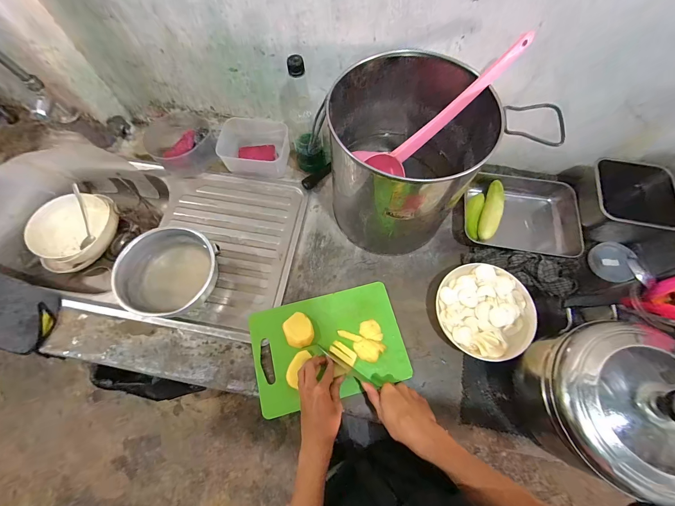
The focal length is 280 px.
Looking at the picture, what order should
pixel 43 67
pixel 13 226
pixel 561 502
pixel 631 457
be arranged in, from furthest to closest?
pixel 561 502 > pixel 13 226 > pixel 43 67 > pixel 631 457

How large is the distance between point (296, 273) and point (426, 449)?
1.306 ft

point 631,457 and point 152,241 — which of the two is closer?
point 631,457

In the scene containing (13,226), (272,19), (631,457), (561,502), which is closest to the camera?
(631,457)

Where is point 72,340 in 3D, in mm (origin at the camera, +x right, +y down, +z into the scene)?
(-546, 180, 586)

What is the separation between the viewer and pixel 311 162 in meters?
0.69

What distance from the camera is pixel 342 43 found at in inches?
19.99

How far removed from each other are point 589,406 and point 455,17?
0.60 metres

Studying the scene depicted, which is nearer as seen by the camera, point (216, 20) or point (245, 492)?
point (216, 20)

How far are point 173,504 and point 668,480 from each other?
1.43 m

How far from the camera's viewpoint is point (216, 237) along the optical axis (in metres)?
0.66

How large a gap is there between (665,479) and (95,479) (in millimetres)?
1644

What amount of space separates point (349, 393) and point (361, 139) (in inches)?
20.73

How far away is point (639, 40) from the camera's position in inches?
16.86

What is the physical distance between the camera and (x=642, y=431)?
360mm

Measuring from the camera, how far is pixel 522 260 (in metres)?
0.59

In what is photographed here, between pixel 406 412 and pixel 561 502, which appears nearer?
pixel 406 412

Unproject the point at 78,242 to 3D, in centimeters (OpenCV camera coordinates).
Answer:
(-67.1, -2.7, 73.6)

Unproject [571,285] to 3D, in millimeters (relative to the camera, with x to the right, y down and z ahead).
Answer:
(485, 68, 588)

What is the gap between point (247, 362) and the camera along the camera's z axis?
22.42 inches

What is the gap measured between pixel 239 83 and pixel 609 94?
0.71m

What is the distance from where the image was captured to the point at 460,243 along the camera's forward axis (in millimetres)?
658

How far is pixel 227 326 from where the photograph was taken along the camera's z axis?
0.60 metres
